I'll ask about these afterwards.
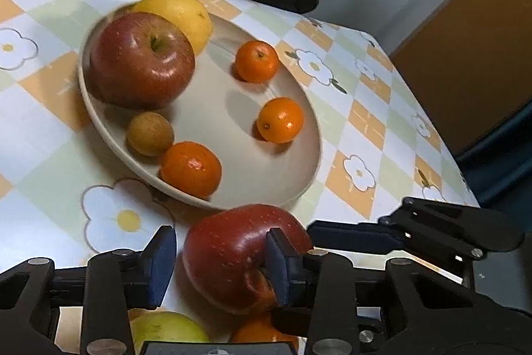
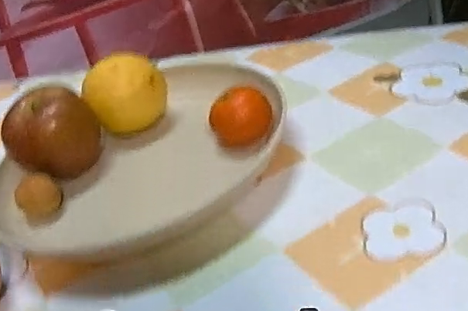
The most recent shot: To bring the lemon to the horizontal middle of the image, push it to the right.
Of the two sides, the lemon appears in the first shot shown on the left.
